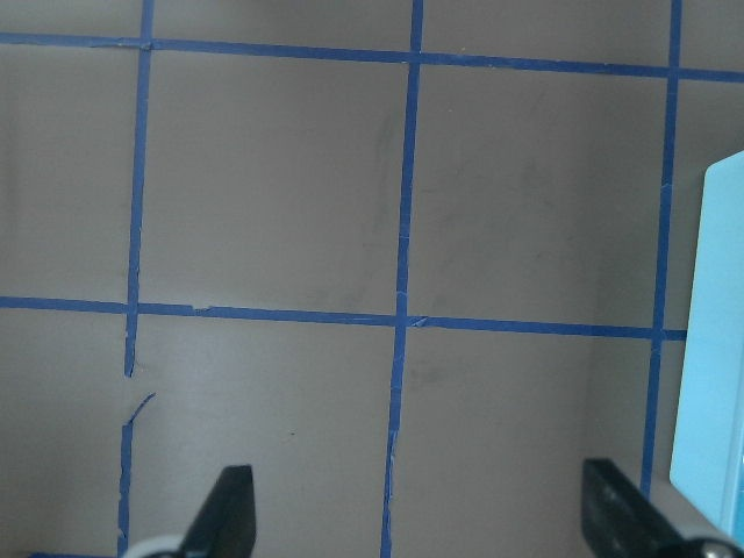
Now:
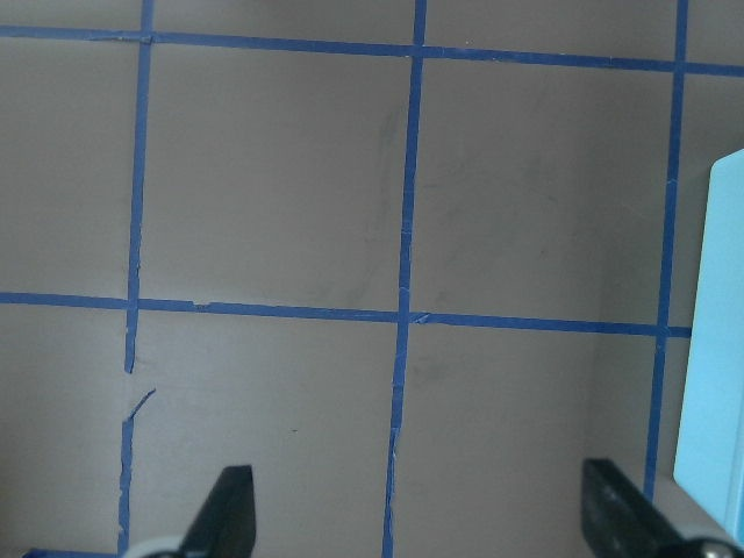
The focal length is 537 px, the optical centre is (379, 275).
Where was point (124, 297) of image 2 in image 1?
[124, 301]
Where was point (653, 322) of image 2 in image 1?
[649, 325]
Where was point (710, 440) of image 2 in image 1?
[706, 441]
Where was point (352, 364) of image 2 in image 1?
[351, 367]
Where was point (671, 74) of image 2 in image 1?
[665, 80]
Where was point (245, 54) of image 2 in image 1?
[244, 60]
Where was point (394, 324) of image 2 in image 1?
[392, 328]
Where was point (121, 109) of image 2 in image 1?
[121, 115]
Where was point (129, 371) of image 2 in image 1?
[129, 375]
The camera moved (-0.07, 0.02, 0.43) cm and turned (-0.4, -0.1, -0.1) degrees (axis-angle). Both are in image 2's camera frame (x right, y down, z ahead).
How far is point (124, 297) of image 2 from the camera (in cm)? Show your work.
Match in image 1: (124, 301)
Lens distortion: small
Without the rotation = (124, 301) rotated by (0.4, 0.1, 0.1) degrees = (125, 297)
Shift in x = 125 - 124 = 1 px, too small to triangulate
Estimated depth ≈ 48.9 cm
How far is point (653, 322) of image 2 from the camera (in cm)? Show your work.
Match in image 1: (649, 325)
Lens distortion: small
Without the rotation = (649, 325) rotated by (0.4, 0.1, 0.1) degrees = (650, 322)
Shift in x = 650 - 653 = -3 px, too small to triangulate
Estimated depth ≈ 49.5 cm
